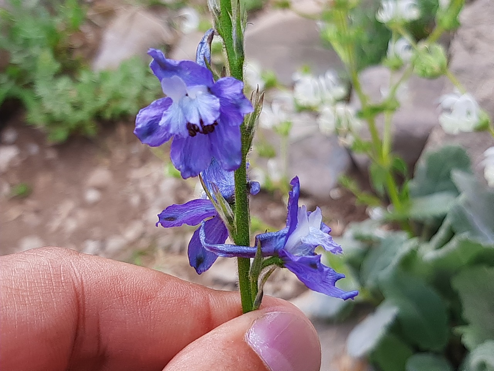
Question: Please work out how wide the flower bud near (430, 61) is. Give it in metres. Use a full sentence.
Answer: The physical width of the flower bud near (430, 61) comes out to 0.015 m.

Question: what length is the blurred white flower near (317, 89)
Give it in metres. Use a full sentence.
Answer: The span of the blurred white flower near (317, 89) along its longest direction is 0.026 m.

